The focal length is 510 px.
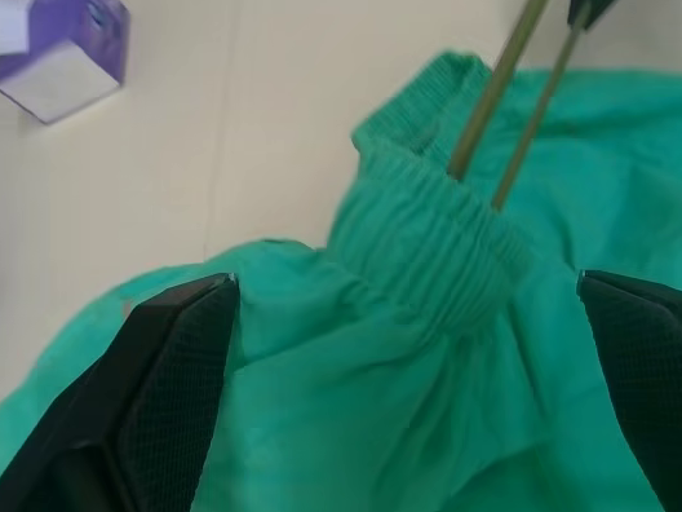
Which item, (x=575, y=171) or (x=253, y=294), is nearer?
(x=253, y=294)

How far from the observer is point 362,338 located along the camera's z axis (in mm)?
104

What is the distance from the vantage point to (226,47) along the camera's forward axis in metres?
0.42

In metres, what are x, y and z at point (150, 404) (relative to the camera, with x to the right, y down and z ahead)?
(-0.024, 0.019, 0.067)

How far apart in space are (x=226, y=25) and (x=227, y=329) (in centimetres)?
41.1

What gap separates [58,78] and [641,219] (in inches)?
19.40

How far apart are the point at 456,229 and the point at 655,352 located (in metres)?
0.04

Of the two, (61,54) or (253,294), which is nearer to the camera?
(253,294)

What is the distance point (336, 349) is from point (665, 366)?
0.06 metres

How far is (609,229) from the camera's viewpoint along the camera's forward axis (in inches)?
8.19

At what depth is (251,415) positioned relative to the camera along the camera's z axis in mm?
96

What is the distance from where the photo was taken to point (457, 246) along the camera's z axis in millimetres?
108

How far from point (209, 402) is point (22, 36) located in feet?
1.62

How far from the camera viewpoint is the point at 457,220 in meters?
0.11

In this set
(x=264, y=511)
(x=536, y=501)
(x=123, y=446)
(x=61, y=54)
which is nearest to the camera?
(x=123, y=446)

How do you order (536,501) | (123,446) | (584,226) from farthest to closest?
1. (584,226)
2. (536,501)
3. (123,446)

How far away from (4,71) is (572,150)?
1.594ft

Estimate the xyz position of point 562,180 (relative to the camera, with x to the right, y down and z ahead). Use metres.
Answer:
(0.100, -0.034, 0.223)

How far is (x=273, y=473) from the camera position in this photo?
0.10 m

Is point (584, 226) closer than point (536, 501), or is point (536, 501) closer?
point (536, 501)

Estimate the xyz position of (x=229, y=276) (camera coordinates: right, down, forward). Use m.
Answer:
(-0.022, 0.004, 0.103)

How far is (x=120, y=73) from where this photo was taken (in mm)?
478

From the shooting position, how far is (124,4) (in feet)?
1.77
